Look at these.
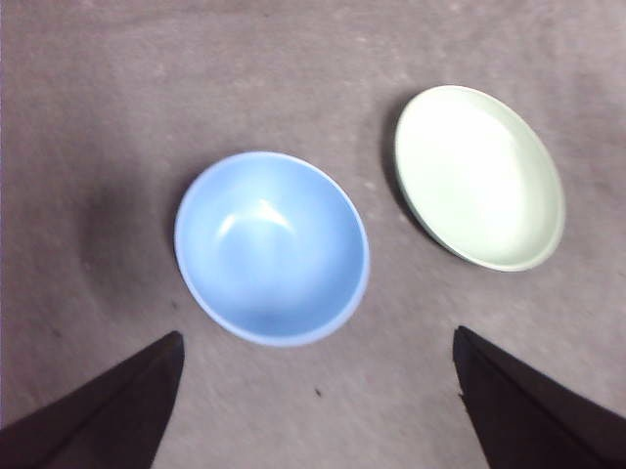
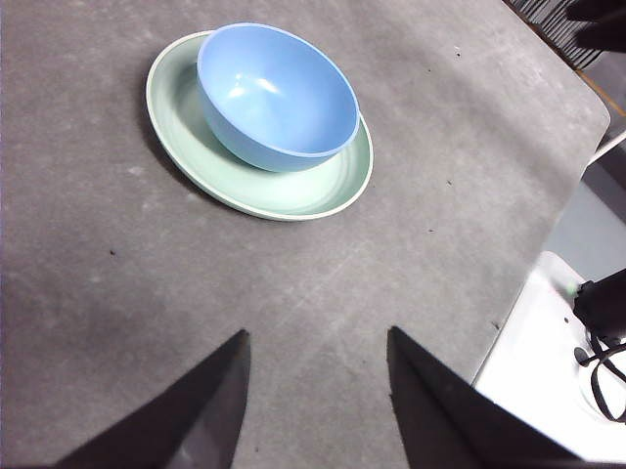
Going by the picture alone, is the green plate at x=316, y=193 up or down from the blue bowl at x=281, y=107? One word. down
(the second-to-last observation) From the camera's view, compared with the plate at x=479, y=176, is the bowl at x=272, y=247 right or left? left
